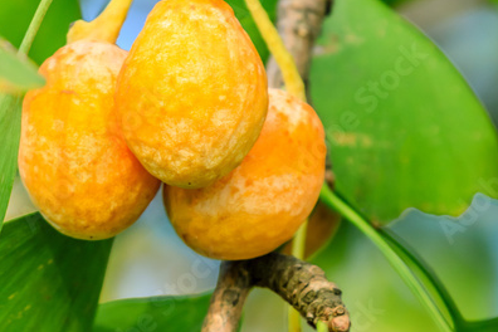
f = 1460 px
<question>I want to know how far the orange-tinged fruit at (81,145) is from the camera. Round it.</question>
<answer>Roughly 8in from the viewpoint.</answer>
<question>how far is the spot at pixel (284,165) from the orange-tinged fruit at (81,145) in real life
Round it.</question>
<answer>1in</answer>
<question>How far does the spot at pixel (47,273) lie from the point of view of this shot? Round it.</question>
<answer>Somewhere near 10in.</answer>
<question>The spot at pixel (169,79) closer than the spot at pixel (375,143)? (yes/no)</question>
<answer>Yes.</answer>
<question>If you measured straight from the spot at pixel (375,143) to the spot at pixel (47,273) with a ruler, what would you get? Round it.</question>
<answer>My estimate is 3in.</answer>
